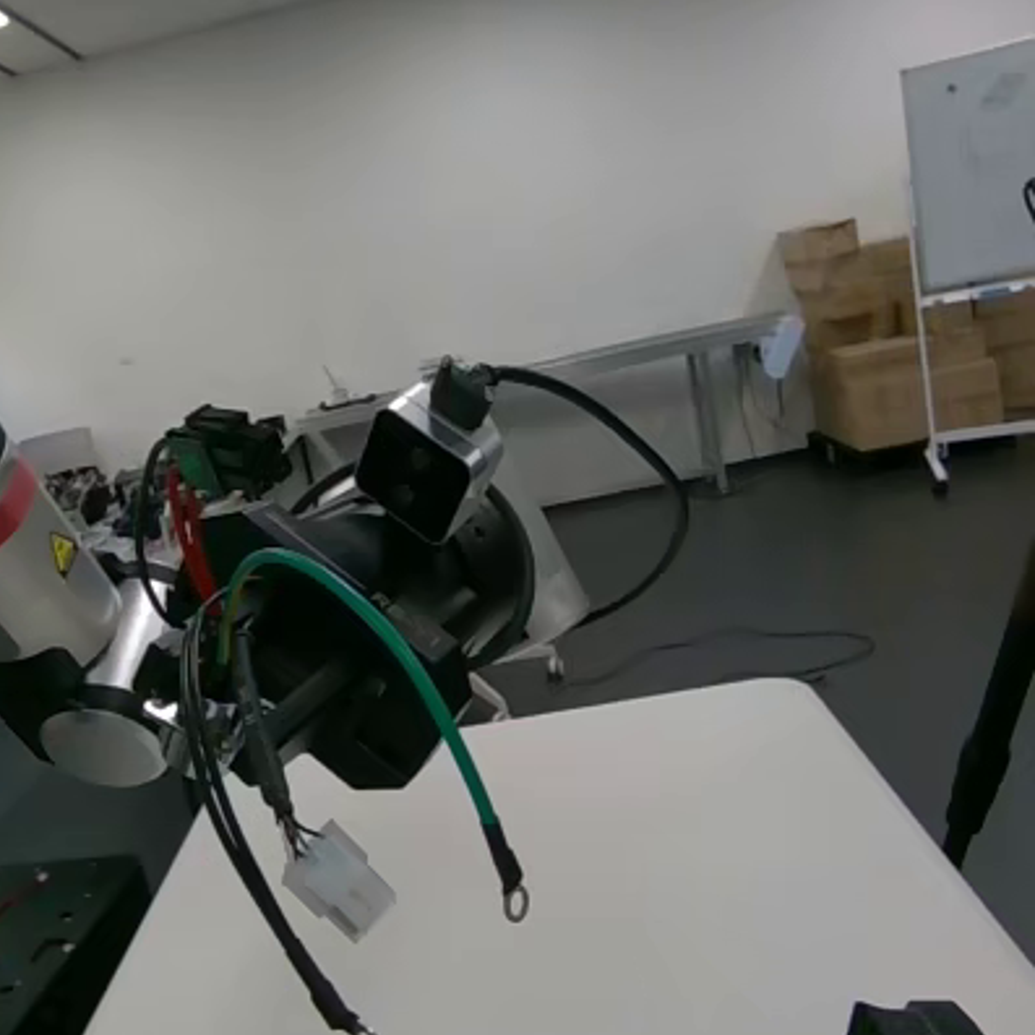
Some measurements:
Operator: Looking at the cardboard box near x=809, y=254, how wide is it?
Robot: 30.4cm
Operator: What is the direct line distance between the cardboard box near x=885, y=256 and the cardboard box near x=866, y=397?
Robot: 63.4cm
